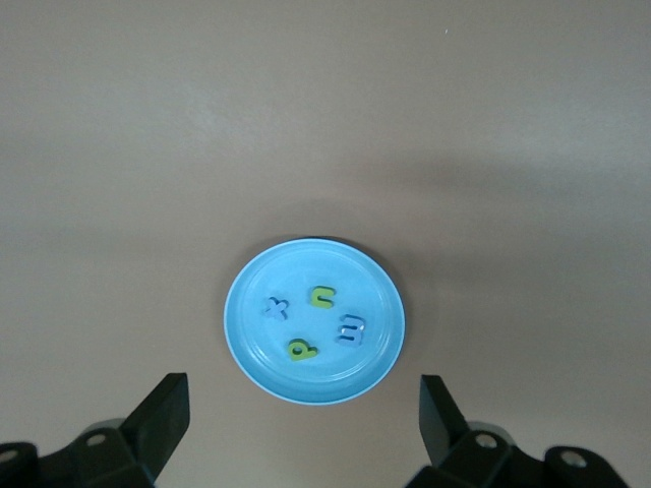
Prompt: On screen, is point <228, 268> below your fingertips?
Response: no

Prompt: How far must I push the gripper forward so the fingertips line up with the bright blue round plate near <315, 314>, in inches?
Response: 11.4

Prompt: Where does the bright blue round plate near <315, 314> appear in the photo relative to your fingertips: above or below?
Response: above

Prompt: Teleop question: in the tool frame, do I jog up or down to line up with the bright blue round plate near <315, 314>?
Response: down

